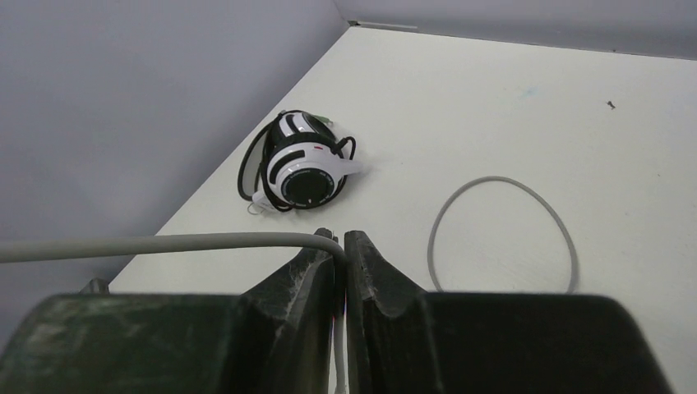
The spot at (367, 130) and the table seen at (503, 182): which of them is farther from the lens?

The spot at (367, 130)

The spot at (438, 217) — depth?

0.383 m

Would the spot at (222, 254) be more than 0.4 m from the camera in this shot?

Yes

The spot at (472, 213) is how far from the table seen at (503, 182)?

0.047 m

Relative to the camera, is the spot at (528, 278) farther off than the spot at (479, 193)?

No

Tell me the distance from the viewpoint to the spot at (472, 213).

0.368 m

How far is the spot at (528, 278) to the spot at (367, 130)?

0.303 m

